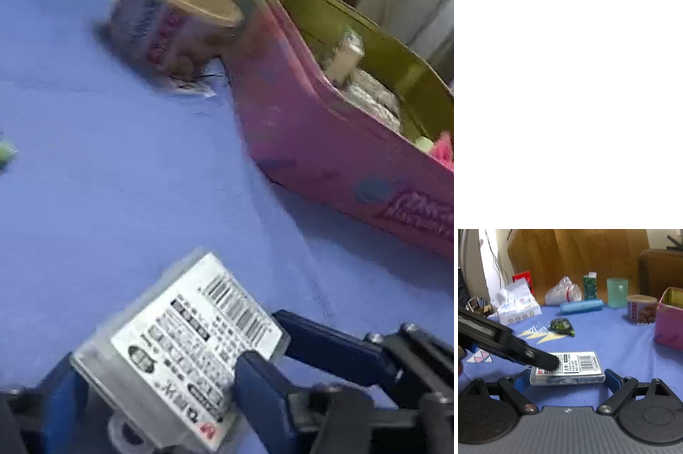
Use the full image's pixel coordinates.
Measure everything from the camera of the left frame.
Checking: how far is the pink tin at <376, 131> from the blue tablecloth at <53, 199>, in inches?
I'd say 7.6 in.
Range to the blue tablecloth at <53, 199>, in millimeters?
It's 210 mm away.
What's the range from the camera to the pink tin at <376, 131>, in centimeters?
Roughly 30.0 cm from the viewpoint.
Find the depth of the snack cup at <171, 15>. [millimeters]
Somewhere near 313 mm.
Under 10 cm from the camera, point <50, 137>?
nope
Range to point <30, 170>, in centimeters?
Maybe 21.4 cm.
